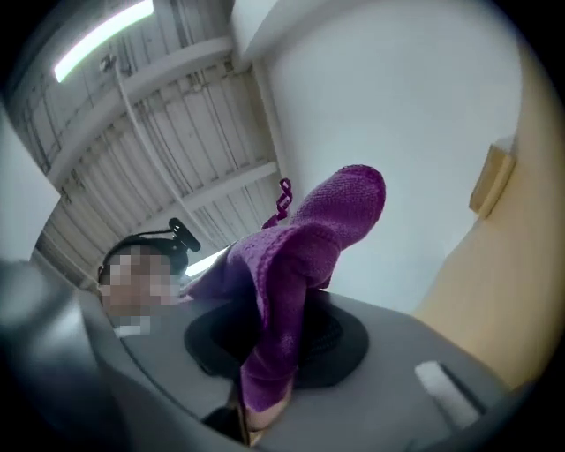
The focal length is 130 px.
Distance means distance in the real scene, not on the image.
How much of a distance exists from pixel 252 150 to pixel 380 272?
2.12 metres

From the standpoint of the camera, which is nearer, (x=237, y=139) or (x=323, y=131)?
(x=323, y=131)

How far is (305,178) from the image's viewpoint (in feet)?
4.94

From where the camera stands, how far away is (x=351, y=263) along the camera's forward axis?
1486mm

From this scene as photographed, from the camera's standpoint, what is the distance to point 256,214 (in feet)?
7.81

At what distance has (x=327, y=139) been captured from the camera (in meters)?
0.91

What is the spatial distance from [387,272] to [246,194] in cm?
207.1

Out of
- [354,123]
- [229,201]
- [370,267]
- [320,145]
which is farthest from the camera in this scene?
[229,201]

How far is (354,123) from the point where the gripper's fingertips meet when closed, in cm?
95.2

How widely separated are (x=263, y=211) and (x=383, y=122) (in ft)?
6.94

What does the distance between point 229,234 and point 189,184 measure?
1093mm

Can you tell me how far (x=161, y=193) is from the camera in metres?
1.48

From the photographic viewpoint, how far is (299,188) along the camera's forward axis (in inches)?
68.39

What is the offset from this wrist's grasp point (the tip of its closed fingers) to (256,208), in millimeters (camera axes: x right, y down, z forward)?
(-423, -291, 2202)

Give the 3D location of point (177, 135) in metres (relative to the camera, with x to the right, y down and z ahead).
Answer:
(-1.257, -1.060, 1.220)

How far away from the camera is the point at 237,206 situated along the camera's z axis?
212.6 cm

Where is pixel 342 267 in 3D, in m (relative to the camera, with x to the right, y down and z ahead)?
(0.869, 0.638, 1.761)

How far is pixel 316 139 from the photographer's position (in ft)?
3.33

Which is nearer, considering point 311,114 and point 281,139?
point 311,114

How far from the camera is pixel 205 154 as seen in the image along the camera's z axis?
4.943 ft

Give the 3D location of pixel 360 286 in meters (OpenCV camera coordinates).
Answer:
(1.058, 0.855, 1.532)

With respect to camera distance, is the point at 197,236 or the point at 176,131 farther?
the point at 197,236

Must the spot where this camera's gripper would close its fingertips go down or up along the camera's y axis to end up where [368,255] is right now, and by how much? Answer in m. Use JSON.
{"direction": "down", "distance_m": 0.271}

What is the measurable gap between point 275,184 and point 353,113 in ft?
5.28

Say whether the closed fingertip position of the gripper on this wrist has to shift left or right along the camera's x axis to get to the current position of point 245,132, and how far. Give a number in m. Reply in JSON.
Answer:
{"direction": "left", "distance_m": 0.462}

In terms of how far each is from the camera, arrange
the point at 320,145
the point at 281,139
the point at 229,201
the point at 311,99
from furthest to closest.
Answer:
the point at 229,201 > the point at 281,139 > the point at 320,145 > the point at 311,99

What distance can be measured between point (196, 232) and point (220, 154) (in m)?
1.33
